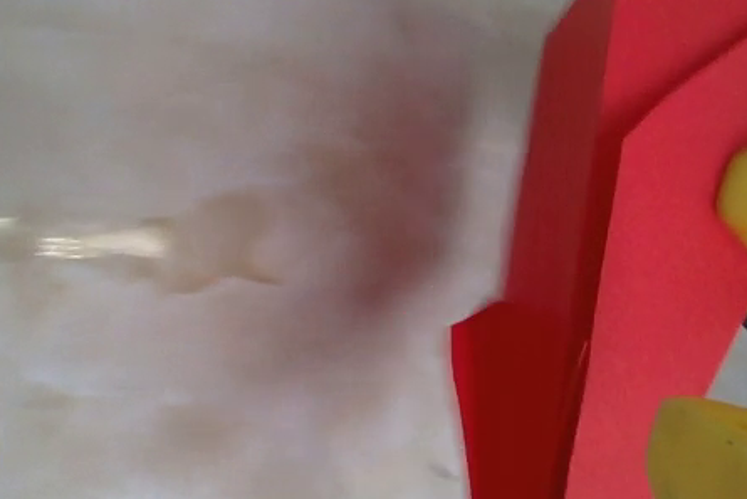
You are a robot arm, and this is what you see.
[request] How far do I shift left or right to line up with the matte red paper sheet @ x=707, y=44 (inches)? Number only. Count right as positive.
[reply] 3.1
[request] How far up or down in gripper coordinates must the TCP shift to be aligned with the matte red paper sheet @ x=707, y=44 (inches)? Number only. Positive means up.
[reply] 1.5
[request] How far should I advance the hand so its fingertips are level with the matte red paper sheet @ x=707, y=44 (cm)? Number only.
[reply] 6.3
